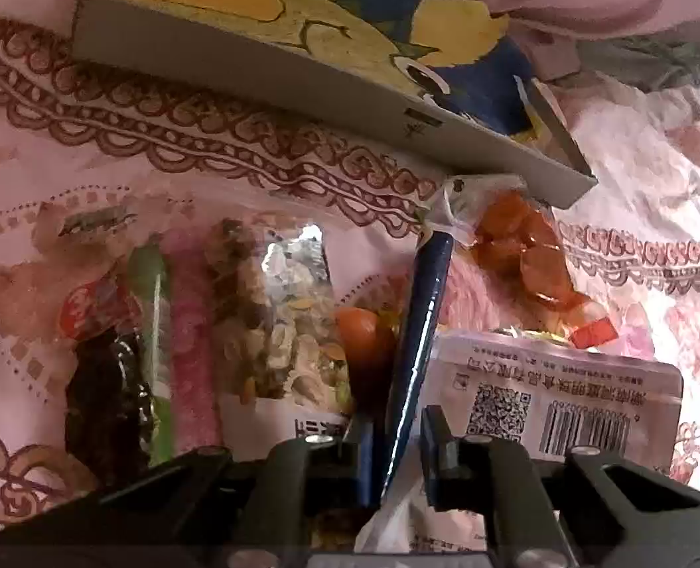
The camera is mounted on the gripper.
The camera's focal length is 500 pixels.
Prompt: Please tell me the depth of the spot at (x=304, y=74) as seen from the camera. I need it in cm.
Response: 22.5 cm

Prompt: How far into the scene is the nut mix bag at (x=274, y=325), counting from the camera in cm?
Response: 15.7 cm

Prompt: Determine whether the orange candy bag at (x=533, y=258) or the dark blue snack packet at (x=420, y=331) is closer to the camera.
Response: The dark blue snack packet

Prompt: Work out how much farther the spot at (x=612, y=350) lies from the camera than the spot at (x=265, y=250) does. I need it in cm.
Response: 12.0 cm

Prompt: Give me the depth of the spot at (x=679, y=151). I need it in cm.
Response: 52.8 cm

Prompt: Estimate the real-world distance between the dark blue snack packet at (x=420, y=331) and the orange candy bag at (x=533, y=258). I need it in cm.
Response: 14.3 cm

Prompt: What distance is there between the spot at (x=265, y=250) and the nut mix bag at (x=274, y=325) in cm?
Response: 2.8 cm

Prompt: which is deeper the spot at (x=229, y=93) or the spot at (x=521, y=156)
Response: The spot at (x=521, y=156)

